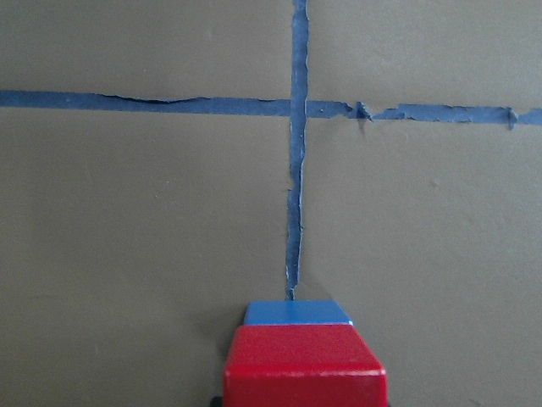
Q: Who is nearer to the camera, the red block at (304, 365) or point (230, 77)? Answer in JSON.
A: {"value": "red block at (304, 365)"}
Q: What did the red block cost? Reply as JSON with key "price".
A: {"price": "can't tell from the photo"}
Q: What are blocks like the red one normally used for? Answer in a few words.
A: Stacking and building
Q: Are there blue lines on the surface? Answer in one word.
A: Yes
